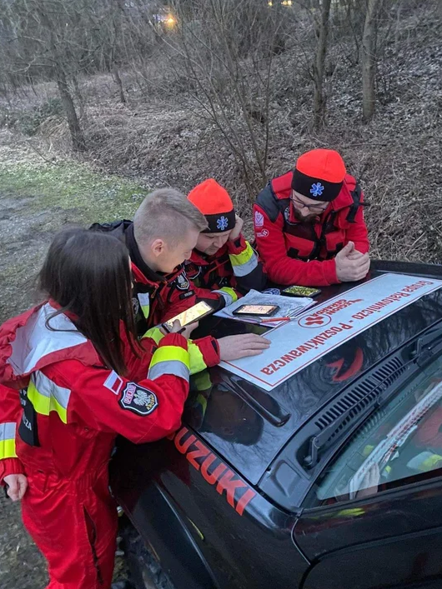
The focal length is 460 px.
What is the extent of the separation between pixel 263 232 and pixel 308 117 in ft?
17.7

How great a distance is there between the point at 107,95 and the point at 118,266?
13.2 m

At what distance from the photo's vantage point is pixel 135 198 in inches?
287

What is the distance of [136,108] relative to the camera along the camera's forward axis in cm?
1149

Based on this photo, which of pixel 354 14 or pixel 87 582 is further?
pixel 354 14

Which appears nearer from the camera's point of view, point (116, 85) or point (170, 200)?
point (170, 200)

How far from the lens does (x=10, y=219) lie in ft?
22.9

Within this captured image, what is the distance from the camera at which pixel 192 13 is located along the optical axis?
4.84 m

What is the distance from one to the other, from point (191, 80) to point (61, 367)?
205 inches

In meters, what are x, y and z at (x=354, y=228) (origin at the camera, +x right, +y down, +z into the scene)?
(0.82, -0.41, 2.85)

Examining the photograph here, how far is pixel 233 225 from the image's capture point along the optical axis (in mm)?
2533

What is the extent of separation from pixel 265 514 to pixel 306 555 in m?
0.13

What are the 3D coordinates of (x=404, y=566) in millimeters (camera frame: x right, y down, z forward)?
(367, 547, 929)

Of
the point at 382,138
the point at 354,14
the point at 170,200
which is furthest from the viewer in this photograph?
the point at 354,14

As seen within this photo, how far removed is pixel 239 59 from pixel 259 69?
1.62ft

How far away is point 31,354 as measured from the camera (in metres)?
1.42

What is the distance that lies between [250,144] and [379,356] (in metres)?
5.84

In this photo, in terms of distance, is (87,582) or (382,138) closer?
(87,582)

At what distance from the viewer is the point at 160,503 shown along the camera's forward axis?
1.38 m

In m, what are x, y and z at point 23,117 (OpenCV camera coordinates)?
(-5.71, -5.12, 13.39)

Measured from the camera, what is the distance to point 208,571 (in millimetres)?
1231

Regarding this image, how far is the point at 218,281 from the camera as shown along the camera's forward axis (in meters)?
2.79

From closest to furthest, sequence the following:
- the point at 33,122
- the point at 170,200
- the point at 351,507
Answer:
the point at 351,507
the point at 170,200
the point at 33,122
